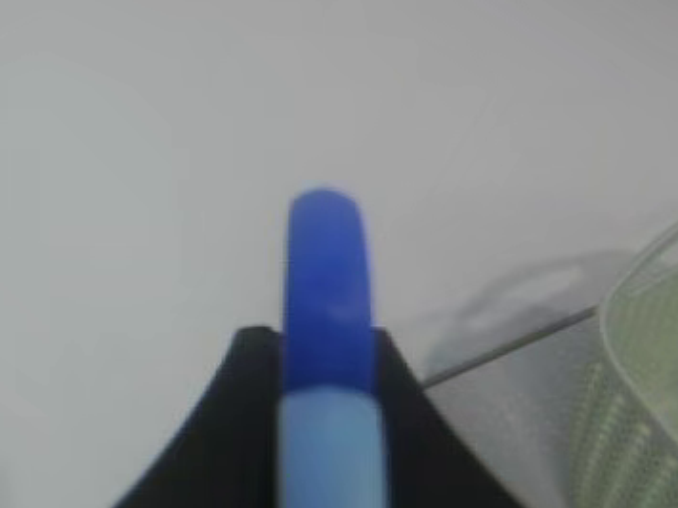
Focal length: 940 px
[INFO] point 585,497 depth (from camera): 34.1 cm.
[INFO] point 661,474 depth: 29.1 cm.
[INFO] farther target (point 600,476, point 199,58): Point 199,58.
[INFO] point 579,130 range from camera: 52.1 cm.
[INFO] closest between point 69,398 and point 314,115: Point 69,398.
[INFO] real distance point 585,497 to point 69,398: 19.0 cm.
